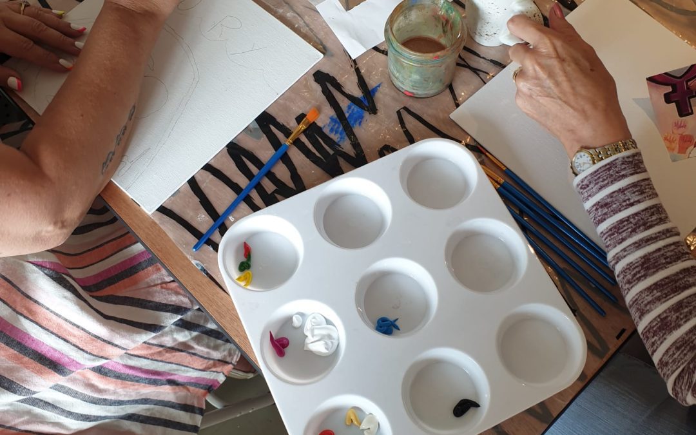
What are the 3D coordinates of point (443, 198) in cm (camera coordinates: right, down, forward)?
(12, -2, 62)

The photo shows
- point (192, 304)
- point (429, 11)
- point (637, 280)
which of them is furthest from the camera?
point (192, 304)

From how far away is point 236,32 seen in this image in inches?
28.4

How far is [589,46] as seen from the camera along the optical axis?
62cm

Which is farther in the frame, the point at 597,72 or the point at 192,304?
the point at 192,304

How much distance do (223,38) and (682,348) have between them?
27.1 inches

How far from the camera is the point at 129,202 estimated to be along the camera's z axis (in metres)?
0.66

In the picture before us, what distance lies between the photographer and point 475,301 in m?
0.55

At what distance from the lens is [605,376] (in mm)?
663

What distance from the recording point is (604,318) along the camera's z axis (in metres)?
0.57

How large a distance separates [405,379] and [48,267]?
513mm

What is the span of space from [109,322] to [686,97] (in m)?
0.85

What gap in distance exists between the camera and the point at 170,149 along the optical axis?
2.19 ft

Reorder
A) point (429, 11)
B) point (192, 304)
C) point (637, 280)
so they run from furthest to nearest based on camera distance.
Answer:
point (192, 304), point (429, 11), point (637, 280)

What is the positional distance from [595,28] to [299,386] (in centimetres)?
62

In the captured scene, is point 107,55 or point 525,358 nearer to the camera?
point 525,358

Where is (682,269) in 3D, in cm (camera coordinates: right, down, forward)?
(35, 6, 53)

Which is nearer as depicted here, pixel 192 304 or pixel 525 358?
pixel 525 358

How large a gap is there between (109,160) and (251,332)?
291mm

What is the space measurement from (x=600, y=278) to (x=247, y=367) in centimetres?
69

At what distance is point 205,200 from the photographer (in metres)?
0.64

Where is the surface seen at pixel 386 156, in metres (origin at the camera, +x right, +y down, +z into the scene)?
(0.05, -0.07, 0.61)

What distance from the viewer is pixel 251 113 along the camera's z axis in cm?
67
